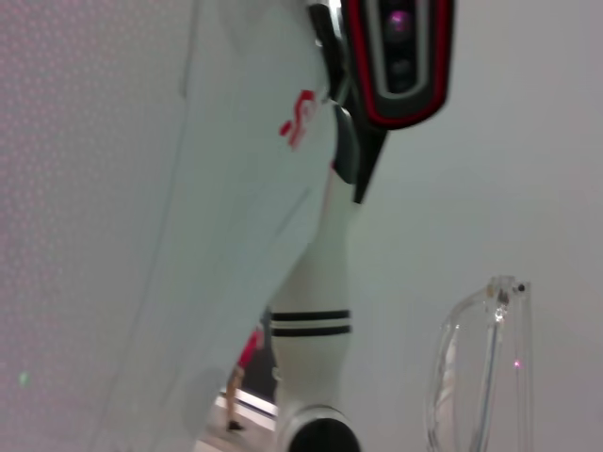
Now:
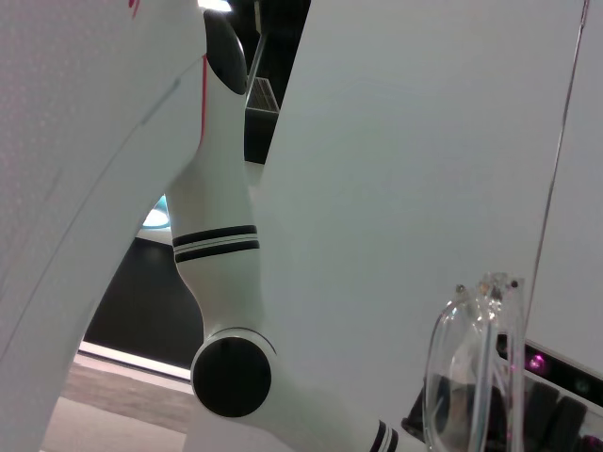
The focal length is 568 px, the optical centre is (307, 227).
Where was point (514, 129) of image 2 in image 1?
out of view
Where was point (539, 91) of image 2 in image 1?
out of view
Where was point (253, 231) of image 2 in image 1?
[348, 315]
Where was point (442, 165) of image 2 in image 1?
[534, 249]
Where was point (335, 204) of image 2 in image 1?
[421, 277]
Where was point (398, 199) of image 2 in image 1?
[485, 279]
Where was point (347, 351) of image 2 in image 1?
[419, 429]
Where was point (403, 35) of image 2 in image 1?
[505, 115]
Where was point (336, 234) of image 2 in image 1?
[419, 306]
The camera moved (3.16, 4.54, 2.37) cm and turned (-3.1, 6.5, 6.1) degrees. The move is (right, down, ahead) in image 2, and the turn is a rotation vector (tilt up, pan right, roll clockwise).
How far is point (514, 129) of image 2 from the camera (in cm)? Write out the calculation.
Match in image 1: out of view, so can't triangulate
Estimated depth ≈ 79.5 cm
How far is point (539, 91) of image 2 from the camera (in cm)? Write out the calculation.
Match in image 1: out of view, so can't triangulate
Estimated depth ≈ 80.3 cm
